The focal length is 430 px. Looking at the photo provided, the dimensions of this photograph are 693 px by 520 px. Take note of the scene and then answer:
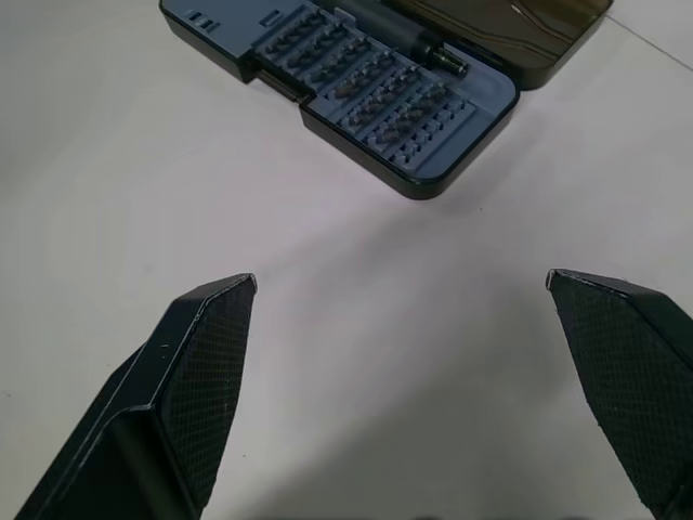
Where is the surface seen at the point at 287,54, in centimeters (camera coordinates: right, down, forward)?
(-2.6, -10.0, 20.7)

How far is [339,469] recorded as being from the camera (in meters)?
0.138

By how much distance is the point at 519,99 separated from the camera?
0.627ft

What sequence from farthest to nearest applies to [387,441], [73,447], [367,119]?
1. [367,119]
2. [387,441]
3. [73,447]

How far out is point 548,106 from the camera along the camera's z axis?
198 mm

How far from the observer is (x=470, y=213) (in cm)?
17.8

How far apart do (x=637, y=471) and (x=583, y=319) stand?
0.029 meters

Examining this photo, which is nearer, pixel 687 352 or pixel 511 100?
pixel 687 352

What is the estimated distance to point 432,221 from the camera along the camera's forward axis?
17.8 cm

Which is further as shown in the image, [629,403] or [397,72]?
[397,72]

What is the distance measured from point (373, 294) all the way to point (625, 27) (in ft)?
0.628

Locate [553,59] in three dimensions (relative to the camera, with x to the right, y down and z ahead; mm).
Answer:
(101, -95, 200)

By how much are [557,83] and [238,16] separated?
0.163m

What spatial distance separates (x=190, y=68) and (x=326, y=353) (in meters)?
0.171

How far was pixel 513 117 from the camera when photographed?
19.8 centimetres

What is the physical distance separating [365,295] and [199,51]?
0.545 feet

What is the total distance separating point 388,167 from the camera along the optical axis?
0.588ft

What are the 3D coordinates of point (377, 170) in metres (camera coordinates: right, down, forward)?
(0.016, -0.039, 0.186)

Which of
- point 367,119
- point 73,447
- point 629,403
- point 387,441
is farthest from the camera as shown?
point 367,119

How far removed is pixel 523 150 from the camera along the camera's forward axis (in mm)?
190

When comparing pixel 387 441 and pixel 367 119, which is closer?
pixel 387 441

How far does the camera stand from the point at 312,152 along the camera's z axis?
19.8 centimetres
